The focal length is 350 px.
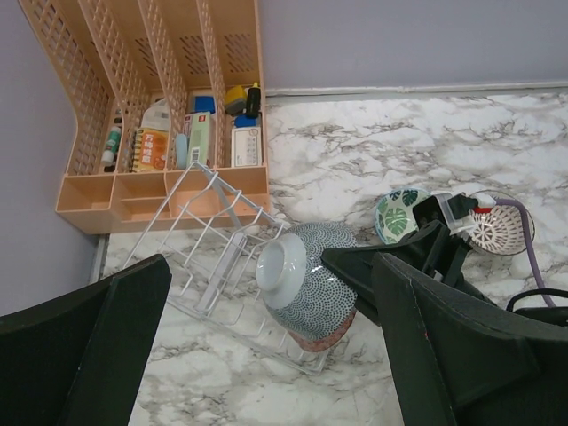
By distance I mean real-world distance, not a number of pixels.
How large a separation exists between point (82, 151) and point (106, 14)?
225mm

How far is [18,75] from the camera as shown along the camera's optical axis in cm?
46.3

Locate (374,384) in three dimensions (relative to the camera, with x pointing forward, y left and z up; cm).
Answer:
(49.7, -12.6, -24.0)

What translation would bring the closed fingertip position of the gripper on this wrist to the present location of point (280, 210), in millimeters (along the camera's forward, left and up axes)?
(471, 4, 31)

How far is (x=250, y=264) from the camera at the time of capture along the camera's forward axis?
0.578m

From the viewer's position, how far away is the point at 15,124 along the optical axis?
45.4 centimetres

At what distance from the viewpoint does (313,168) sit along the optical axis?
65.9cm

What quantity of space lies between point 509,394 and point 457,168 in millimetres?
674

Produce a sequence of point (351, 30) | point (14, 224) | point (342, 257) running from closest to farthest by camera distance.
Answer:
point (342, 257) < point (14, 224) < point (351, 30)

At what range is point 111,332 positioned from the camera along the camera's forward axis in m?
0.101

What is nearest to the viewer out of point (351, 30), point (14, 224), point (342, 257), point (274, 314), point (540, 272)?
point (342, 257)

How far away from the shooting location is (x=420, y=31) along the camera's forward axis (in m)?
0.636

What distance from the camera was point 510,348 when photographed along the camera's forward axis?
58 millimetres

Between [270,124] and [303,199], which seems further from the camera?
[270,124]

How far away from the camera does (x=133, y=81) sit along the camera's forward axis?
2.110 feet

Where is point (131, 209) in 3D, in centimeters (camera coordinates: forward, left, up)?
(57.9, 26.0, 1.5)

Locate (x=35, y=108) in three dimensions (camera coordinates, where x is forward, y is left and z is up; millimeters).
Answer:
(491, 360, 156)

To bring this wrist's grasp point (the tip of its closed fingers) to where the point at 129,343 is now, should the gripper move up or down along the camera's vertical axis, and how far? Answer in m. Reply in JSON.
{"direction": "down", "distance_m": 0.022}

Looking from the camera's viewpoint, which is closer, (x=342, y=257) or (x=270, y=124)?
(x=342, y=257)

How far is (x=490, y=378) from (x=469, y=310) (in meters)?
0.022

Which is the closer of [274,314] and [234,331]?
[274,314]

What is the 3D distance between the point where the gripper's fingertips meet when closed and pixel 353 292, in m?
0.165

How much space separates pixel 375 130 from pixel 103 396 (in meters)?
0.680

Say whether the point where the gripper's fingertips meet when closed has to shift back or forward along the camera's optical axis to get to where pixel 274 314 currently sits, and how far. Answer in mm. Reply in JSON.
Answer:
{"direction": "forward", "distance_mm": 165}

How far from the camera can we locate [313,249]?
298 mm

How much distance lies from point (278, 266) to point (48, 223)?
0.405 m

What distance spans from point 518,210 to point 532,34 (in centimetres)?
35.9
